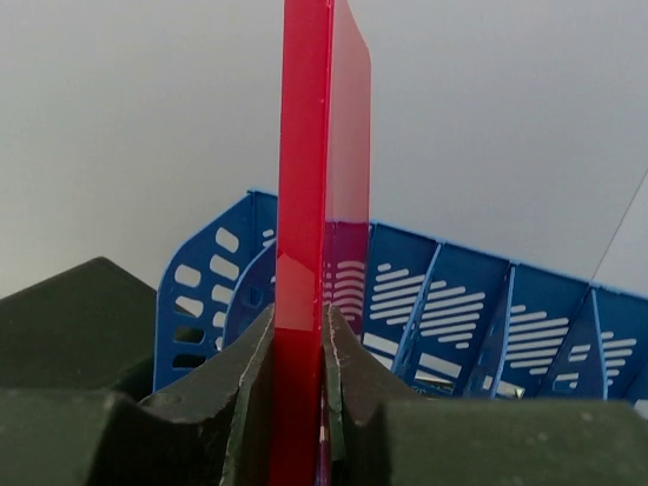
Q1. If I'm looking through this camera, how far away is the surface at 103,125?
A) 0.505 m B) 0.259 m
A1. A

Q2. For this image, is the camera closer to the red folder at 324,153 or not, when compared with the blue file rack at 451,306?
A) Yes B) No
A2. A

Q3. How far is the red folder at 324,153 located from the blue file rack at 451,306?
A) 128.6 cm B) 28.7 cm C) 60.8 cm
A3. B

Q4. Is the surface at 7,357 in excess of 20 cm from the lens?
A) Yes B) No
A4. A

